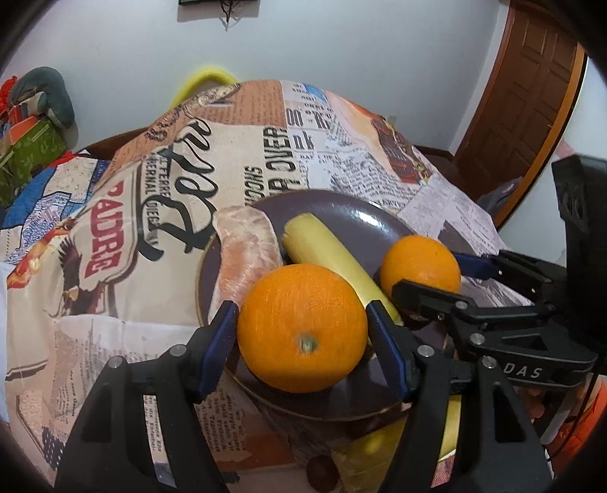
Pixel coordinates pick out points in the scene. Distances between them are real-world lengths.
> Please compute the straight-line distance between point (492, 281) and point (231, 285).
29.1 centimetres
> In terms of distance from the camera, does point (427, 88) exceed point (492, 281)? Yes or no?
yes
> Am I right that point (142, 264) is closer to the camera than point (279, 378), or not? Yes or no?
no
> Using depth, how far is point (427, 88) from point (428, 262)?
187.1 centimetres
> Is point (428, 262) at less than 20 centimetres from the camera? Yes or no?
yes
> Range to point (449, 87)?
129.4 centimetres
> Along the viewing direction, how far away is point (231, 285)?
13.9 centimetres
